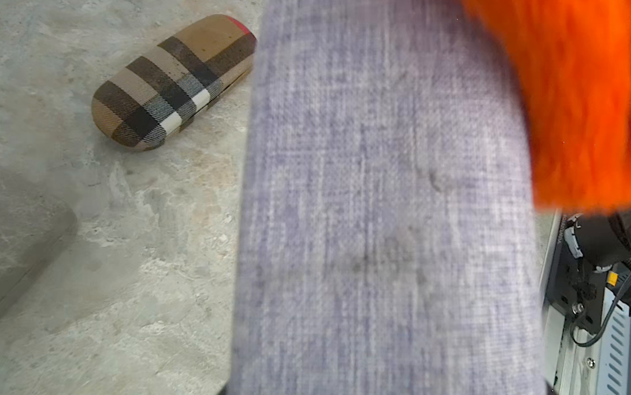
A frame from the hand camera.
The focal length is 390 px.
Q: Checking: how far is the spot at pixel (344, 44) from my camera right now? Tell me briefly.
A: Close to 7.4 cm.
Q: Tell me the distance between the camera and the spot at pixel (378, 210). Tell me briefly.
A: Around 6.8 cm.
Q: please estimate depth for the spot at pixel (436, 166)
Tell me briefly.
A: It's about 6.5 cm away.
Q: Which sits closer to the camera, the spot at pixel (263, 173) or the spot at pixel (168, 335), in this frame? Tell me briefly.
A: The spot at pixel (263, 173), by the look of it.
Q: What is the direct line distance between the spot at pixel (436, 166) and the spot at pixel (263, 173)? Tell me briefly.
A: 3.4 cm
Q: For the log: distance between the spot at pixel (378, 210) and the spot at pixel (421, 266)? Tell me briefly.
A: I'd say 1.2 cm.
